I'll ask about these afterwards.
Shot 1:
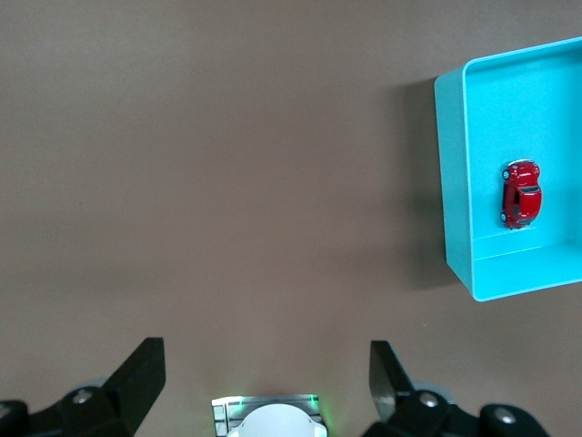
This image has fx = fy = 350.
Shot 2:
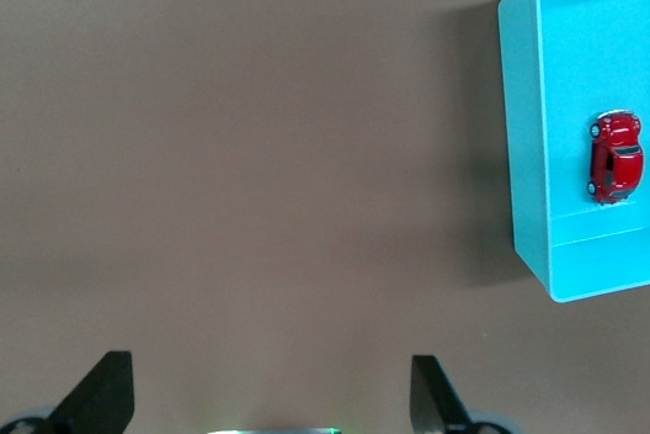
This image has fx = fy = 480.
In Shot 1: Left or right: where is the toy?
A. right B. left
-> A. right
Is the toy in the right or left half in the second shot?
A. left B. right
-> B. right
